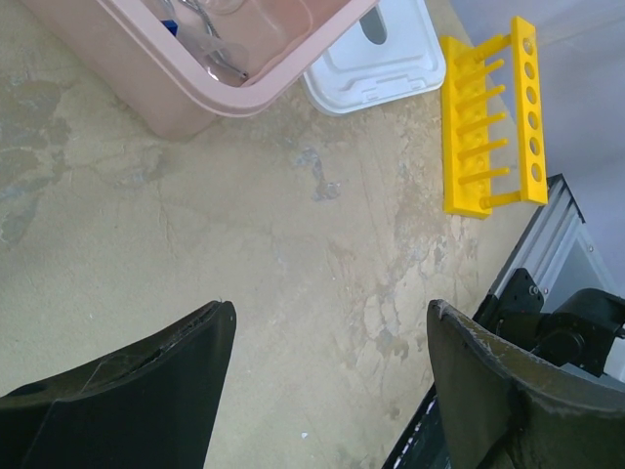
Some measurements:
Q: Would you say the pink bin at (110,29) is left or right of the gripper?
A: left
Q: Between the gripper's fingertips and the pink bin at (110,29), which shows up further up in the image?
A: the pink bin at (110,29)
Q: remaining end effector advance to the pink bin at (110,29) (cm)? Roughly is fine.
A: 14 cm
